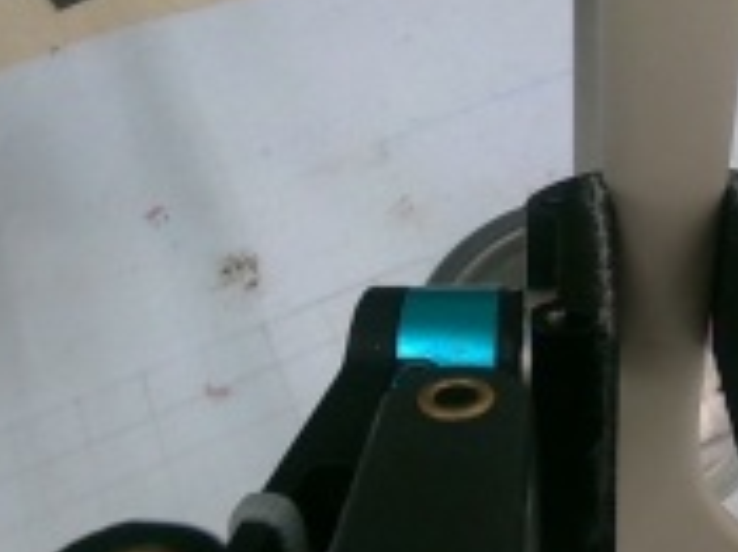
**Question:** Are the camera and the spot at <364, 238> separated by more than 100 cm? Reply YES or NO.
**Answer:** NO.

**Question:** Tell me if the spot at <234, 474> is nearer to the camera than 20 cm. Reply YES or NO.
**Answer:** NO.

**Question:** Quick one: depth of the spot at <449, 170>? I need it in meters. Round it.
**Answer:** 0.41 m.

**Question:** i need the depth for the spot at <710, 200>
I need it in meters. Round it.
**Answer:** 0.10 m.

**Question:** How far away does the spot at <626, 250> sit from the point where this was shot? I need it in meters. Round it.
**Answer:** 0.10 m.

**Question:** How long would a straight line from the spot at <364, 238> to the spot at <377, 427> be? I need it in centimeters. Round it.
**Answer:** 33 cm.

